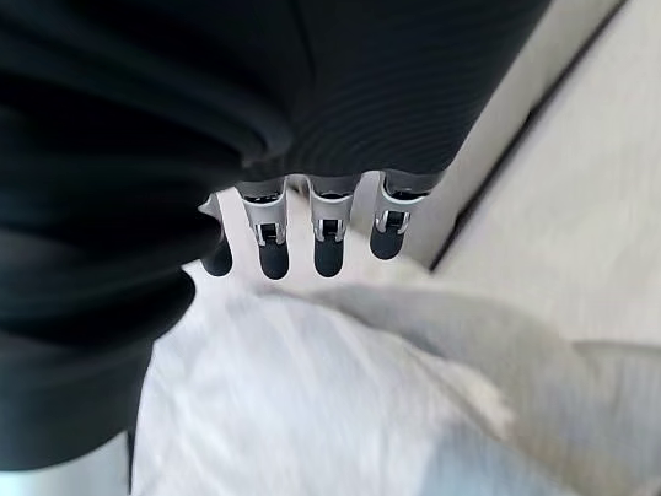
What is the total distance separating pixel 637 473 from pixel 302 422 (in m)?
0.122

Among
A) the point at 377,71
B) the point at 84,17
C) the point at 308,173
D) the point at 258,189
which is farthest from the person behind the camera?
the point at 258,189

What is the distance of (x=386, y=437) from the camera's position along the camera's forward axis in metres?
0.156

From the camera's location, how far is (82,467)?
0.062 m

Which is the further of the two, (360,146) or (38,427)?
(360,146)

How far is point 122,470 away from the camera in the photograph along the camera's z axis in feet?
0.237

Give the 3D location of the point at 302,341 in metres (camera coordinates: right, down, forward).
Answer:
(-0.013, 0.046, 0.184)

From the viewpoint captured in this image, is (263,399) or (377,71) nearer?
(377,71)

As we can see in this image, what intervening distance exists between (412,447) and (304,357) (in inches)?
2.38

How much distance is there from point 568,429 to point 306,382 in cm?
10.2

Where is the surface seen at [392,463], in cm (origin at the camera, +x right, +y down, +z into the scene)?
(2.5, 8.7, 15.2)

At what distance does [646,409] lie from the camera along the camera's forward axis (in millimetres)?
142

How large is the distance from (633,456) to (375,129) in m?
0.141

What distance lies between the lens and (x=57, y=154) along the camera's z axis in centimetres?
4.6

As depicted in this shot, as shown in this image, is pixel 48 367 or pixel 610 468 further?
pixel 610 468

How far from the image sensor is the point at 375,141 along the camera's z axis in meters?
0.086

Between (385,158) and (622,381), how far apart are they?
0.434ft

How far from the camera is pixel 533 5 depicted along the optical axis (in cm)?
6.0

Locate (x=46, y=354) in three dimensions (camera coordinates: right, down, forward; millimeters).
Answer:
(-40, 15, 51)

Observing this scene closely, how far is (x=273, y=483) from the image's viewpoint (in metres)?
0.172

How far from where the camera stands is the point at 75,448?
0.060 meters

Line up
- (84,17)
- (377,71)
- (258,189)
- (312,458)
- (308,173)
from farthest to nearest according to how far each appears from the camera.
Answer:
(312,458)
(258,189)
(308,173)
(377,71)
(84,17)
